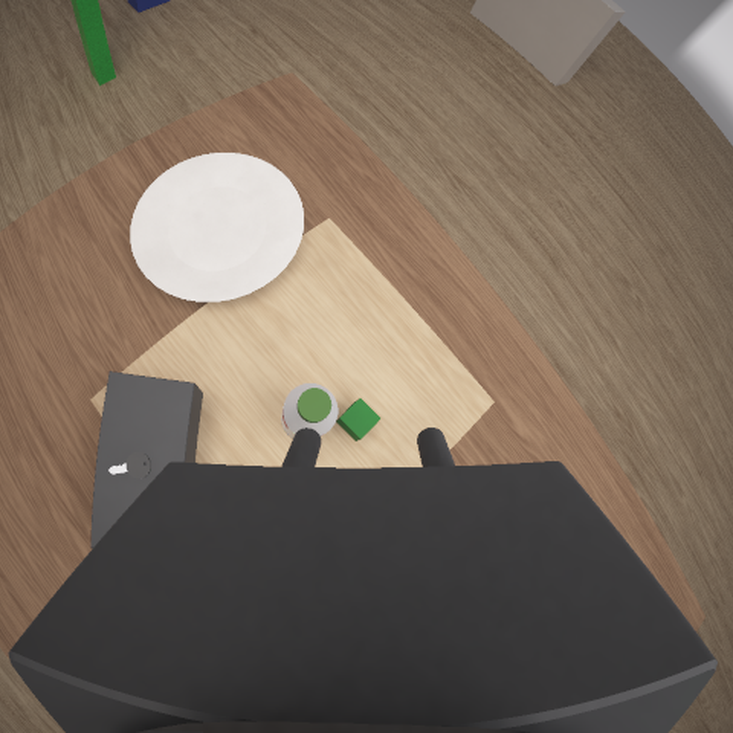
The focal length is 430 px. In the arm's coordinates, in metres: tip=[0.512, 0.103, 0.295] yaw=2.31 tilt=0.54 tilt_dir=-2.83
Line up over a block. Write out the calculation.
Block: pixel (358, 420)
Spot straight below the gripper: (299, 459)
Gap right in the image ≈ 0.062 m
Gap up in the image ≈ 0.042 m
Image right, in the arm's axes = (cos(yaw), sin(yaw)) = (cos(2.31), sin(2.31)) = (-0.674, 0.739)
Image up, in the arm's axes = (-sin(yaw), cos(yaw)) = (-0.739, -0.674)
Move = gap right · image right + gap up · image up = 0.062 · (-0.674, 0.739) + 0.042 · (-0.739, -0.674) = (-0.073, 0.018) m
Target = tip + move = (0.512, 0.103) + (-0.073, 0.018) = (0.439, 0.121) m
Length of the move = √((-0.073)² + 0.018²) = 0.075 m
Lined up to begin with (within 0.02 m)? 0.075 ≥ 0.02, so no
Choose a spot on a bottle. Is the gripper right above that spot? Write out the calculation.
Bottle: pixel (309, 410)
Spot straight below the gripper: (299, 459)
Gap right in the image ≈ 0.001 m
Gap up in the image ≈ 0.041 m
Image right, in the arm's axes = (cos(yaw), sin(yaw)) = (cos(2.31), sin(2.31)) = (-0.674, 0.739)
Image up, in the arm's axes = (-sin(yaw), cos(yaw)) = (-0.739, -0.674)
Move = gap right · image right + gap up · image up = 0.001 · (-0.674, 0.739) + 0.041 · (-0.739, -0.674) = (-0.031, -0.027) m
Target = tip + move = (0.512, 0.103) + (-0.031, -0.027) = (0.481, 0.076) m
Length of the move = √((-0.031)² + (-0.027)²) = 0.041 m
Lined up (within 0.02 m)? 0.041 ≥ 0.02, so no
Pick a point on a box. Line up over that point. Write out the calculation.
Box: pixel (144, 429)
Spot straight below the gripper: (299, 459)
Gap right in the image ≈ -0.162 m
Gap up in the image ≈ 0.020 m
Image right, in the arm's axes = (cos(yaw), sin(yaw)) = (cos(2.31), sin(2.31)) = (-0.674, 0.739)
Image up, in the arm's axes = (-sin(yaw), cos(yaw)) = (-0.739, -0.674)
Move = gap right · image right + gap up · image up = -0.162 · (-0.674, 0.739) + 0.020 · (-0.739, -0.674) = (0.094, -0.133) m
Target = tip + move = (0.512, 0.103) + (0.094, -0.133) = (0.606, -0.030) m
Length of the move = √(0.094² + (-0.133)²) = 0.163 m
Lined up to begin with (within 0.02 m)? 0.163 ≥ 0.02, so no
